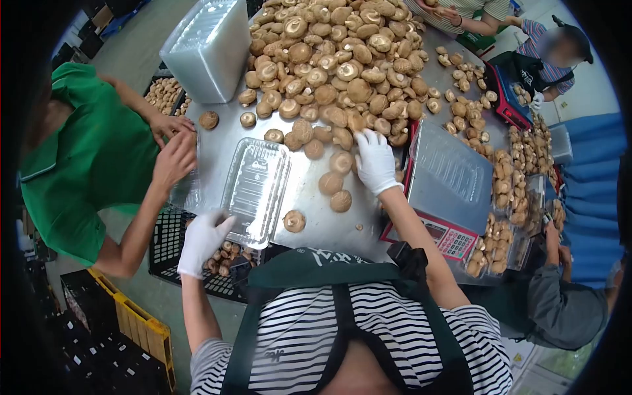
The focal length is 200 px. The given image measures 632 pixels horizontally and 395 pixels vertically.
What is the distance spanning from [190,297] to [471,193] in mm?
647

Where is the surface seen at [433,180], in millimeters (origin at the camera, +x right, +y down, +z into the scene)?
(240, -41, 404)

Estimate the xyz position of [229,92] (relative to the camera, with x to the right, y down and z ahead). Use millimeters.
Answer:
(-250, -278, 429)

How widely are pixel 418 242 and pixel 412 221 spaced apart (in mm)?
41

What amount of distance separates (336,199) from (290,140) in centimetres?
17.2

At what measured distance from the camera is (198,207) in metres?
0.422

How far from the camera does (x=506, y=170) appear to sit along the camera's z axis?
0.476 m

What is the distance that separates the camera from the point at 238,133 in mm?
469

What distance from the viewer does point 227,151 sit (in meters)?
0.461

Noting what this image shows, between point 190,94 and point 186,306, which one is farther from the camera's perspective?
point 190,94

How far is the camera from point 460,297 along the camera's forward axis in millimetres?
244

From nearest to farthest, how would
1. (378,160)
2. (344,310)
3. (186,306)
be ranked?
(344,310) < (186,306) < (378,160)

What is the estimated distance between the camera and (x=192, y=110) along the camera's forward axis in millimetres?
428

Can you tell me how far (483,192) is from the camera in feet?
1.375

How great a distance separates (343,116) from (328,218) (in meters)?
0.241

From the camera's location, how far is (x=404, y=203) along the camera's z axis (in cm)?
35.9

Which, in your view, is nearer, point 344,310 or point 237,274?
point 344,310

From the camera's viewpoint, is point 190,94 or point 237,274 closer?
point 237,274

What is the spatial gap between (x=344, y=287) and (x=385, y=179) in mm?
220

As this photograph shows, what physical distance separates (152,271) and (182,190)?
0.497 metres

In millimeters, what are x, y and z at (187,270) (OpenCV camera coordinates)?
(-225, 117, 258)

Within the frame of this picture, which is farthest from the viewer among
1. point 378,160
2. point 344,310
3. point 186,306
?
point 378,160

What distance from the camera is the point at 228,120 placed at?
0.460 meters
